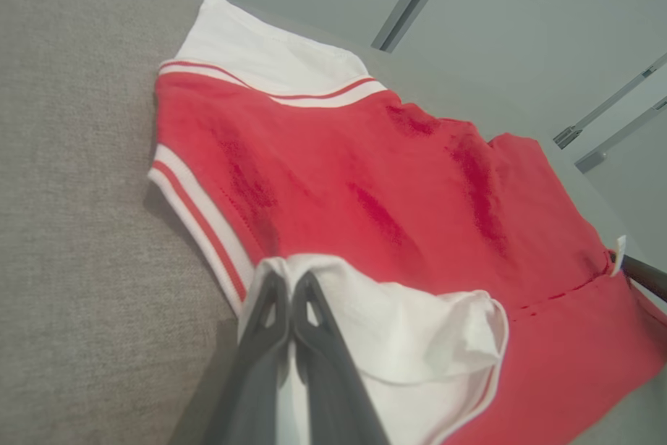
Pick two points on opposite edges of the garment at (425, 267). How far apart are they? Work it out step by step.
True size ≈ 31.4 cm
Edges: (192, 30), (584, 428)
Apparent size = √((584 - 192)² + (428 - 30)²) = 559 px
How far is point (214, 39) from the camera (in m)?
0.217
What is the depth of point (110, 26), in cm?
18.9
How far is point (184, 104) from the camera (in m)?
0.147
